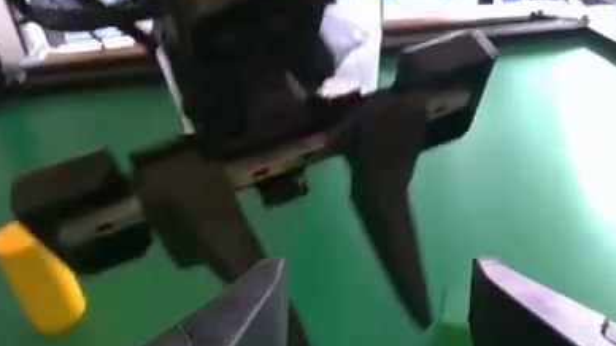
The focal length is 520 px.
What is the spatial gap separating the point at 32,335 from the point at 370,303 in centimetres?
19.2

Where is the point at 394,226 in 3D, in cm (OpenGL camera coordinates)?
(3.0, -1.8, -17.6)

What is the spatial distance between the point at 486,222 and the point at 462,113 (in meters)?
0.143

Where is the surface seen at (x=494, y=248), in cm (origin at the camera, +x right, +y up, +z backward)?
(12.0, -4.8, -32.5)

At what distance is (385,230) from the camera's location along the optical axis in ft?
0.579

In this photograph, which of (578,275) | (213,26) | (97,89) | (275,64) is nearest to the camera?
(213,26)

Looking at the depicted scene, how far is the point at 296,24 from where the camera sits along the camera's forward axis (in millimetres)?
173

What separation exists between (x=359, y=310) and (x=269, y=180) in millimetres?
118

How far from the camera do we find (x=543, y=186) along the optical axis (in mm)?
377

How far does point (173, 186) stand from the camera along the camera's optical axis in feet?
0.562

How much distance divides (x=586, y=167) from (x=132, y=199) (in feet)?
1.136

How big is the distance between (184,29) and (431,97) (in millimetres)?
101

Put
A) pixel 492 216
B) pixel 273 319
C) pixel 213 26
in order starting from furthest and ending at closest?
1. pixel 492 216
2. pixel 213 26
3. pixel 273 319

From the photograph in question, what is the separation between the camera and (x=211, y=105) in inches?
7.44

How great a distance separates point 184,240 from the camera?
0.187 m

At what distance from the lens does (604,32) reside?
2.027 feet

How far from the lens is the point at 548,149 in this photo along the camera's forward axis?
42.1 cm

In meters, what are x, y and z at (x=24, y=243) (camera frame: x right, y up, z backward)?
(-0.144, -0.036, -0.269)

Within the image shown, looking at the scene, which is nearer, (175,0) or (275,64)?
(175,0)

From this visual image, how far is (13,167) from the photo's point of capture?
0.468 m

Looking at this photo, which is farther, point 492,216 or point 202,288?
point 492,216

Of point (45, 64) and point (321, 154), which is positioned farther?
point (45, 64)

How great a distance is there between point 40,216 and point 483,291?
0.145 m
